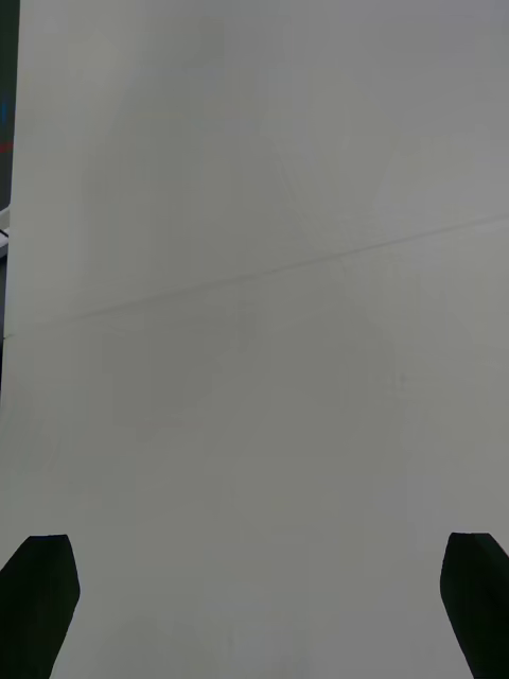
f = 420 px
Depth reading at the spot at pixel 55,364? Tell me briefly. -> Somewhere near 391 mm.
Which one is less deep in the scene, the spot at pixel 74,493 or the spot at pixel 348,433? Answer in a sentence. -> That's the spot at pixel 348,433.
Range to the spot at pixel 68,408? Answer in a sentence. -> It's about 375 mm away.
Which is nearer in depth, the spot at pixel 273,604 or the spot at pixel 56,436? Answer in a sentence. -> I'd say the spot at pixel 273,604.
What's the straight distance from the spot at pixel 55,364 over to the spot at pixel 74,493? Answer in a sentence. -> That's roughly 120 mm.
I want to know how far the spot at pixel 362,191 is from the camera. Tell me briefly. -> 342 mm from the camera.
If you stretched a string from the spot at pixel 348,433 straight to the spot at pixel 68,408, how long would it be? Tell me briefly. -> Close to 247 mm.
